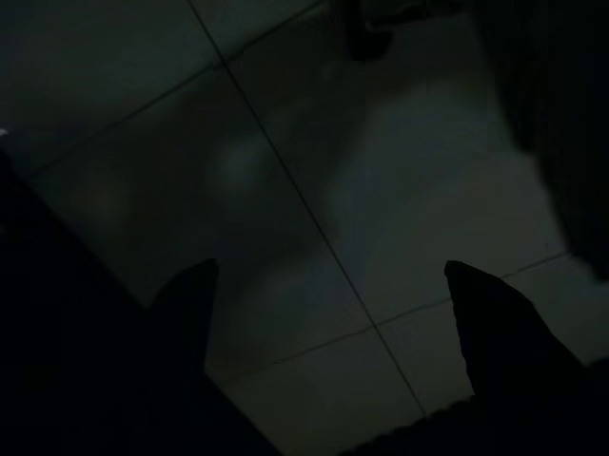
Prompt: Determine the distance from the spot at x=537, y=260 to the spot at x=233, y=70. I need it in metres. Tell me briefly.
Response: Estimated: 0.512 meters.

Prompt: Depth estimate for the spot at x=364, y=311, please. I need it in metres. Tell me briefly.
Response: Roughly 0.616 meters from the viewpoint.

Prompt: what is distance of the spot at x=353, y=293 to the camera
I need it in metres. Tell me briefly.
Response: Around 0.597 meters.

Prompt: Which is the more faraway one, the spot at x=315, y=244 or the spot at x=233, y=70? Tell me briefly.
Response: Looks like the spot at x=315, y=244.

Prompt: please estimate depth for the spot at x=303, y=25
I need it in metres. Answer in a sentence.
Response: I'd say 0.415 meters.

